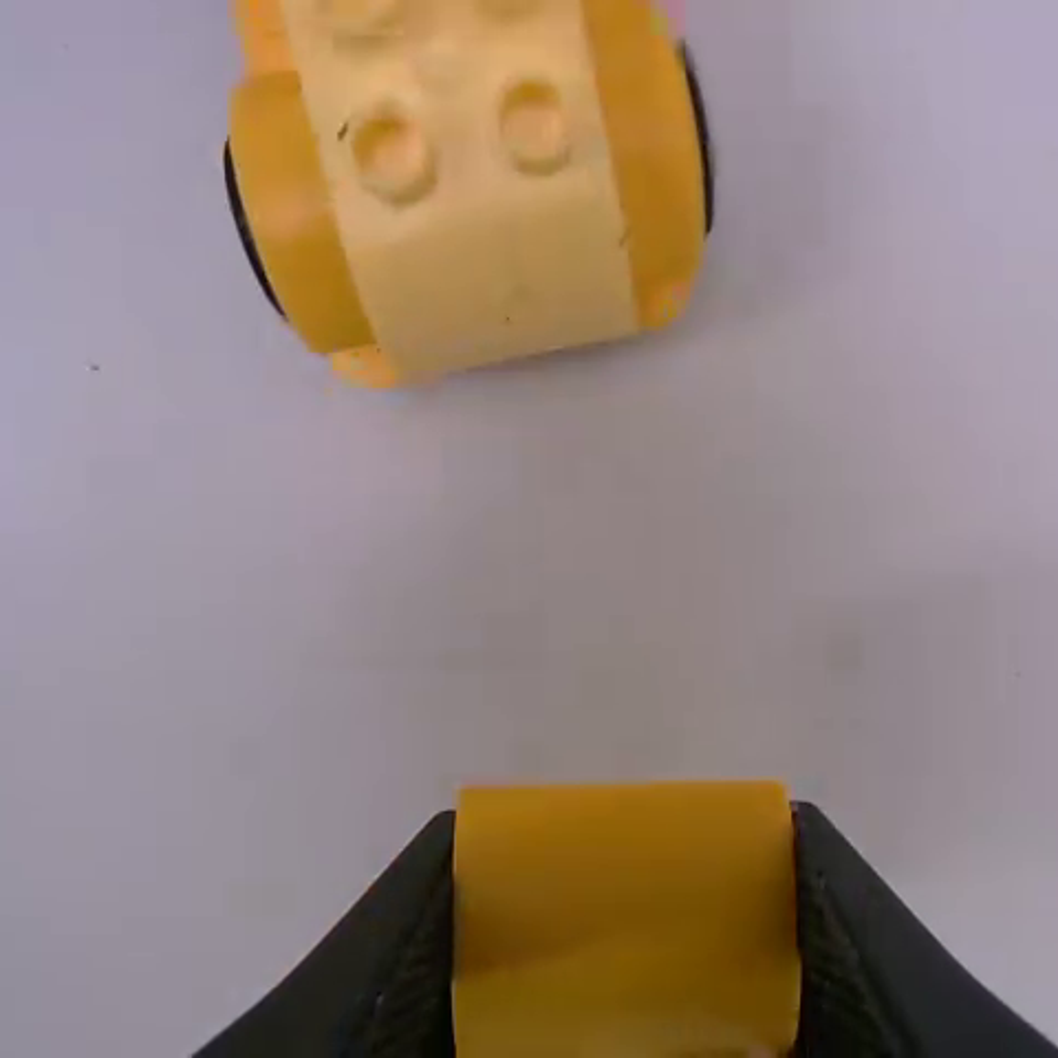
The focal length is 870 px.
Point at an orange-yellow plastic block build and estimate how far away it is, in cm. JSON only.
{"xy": [499, 159], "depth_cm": 9.3}
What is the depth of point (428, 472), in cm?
13.9
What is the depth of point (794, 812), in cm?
8.8
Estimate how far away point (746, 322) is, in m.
0.138
